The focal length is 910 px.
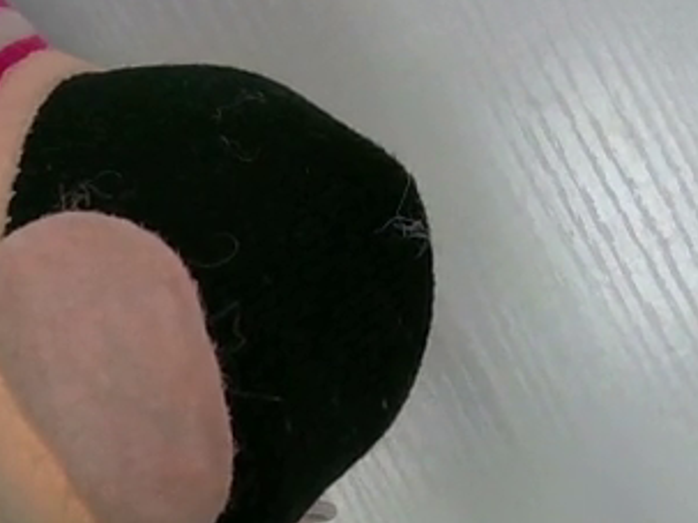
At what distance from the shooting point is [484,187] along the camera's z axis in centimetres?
23.5

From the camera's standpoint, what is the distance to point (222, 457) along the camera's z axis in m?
0.082

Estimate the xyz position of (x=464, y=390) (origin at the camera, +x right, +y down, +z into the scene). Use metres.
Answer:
(0.030, 0.034, 0.245)

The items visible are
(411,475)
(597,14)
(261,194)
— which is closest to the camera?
(261,194)

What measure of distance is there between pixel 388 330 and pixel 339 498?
0.163m

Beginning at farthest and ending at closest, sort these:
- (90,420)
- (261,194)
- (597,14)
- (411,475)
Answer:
(411,475)
(597,14)
(261,194)
(90,420)

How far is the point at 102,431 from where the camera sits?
0.076 metres

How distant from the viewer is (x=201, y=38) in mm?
233

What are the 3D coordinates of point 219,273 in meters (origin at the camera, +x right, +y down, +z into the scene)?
(-0.013, 0.001, 0.090)

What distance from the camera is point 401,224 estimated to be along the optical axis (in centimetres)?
10.8

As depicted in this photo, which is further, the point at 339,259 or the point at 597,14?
the point at 597,14

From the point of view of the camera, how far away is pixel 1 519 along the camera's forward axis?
0.083 meters

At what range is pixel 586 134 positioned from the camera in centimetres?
23.1

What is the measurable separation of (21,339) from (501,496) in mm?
195

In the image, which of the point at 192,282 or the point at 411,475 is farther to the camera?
the point at 411,475

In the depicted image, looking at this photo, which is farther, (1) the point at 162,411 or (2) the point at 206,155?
(2) the point at 206,155

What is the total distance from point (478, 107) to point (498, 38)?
1.6 cm

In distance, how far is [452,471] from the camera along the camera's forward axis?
250mm

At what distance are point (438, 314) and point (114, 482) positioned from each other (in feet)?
0.561

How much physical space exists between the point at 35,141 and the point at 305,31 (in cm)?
13.9

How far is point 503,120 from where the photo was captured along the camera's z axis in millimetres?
232

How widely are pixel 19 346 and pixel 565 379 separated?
0.187 metres

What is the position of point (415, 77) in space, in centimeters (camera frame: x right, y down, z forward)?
(1.5, -4.4, 23.1)
